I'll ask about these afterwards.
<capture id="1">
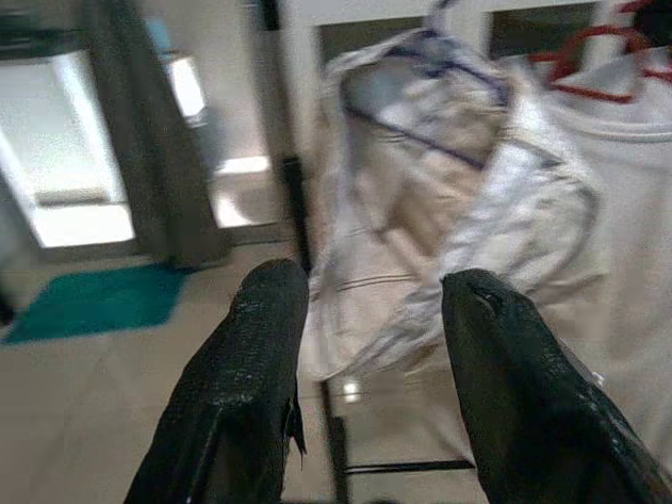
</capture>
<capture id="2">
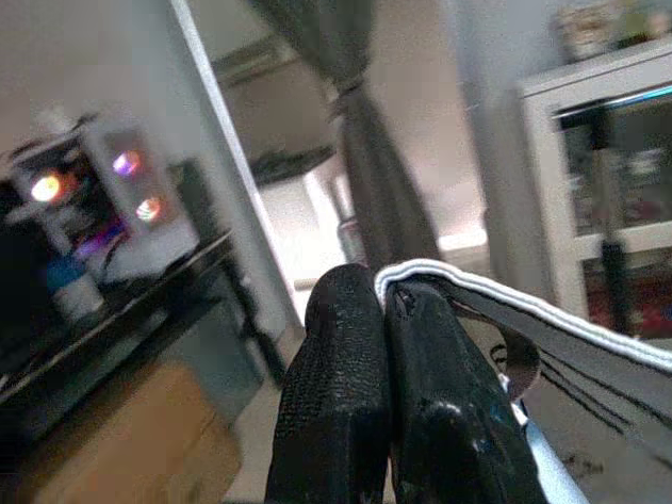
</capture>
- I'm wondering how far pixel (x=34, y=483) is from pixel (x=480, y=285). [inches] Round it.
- approximately 44 inches
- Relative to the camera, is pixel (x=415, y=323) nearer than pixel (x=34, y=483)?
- yes
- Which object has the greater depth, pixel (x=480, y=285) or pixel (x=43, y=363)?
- pixel (x=43, y=363)
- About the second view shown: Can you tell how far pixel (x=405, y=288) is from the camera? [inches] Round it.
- approximately 3 inches
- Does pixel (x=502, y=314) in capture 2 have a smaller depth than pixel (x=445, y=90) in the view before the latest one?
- yes
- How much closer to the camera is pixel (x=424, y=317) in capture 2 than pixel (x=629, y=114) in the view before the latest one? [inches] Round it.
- 13 inches
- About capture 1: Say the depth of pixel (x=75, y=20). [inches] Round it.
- approximately 41 inches
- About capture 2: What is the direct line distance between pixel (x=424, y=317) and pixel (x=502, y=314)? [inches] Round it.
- approximately 1 inch
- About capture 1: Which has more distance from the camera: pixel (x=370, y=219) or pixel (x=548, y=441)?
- pixel (x=370, y=219)
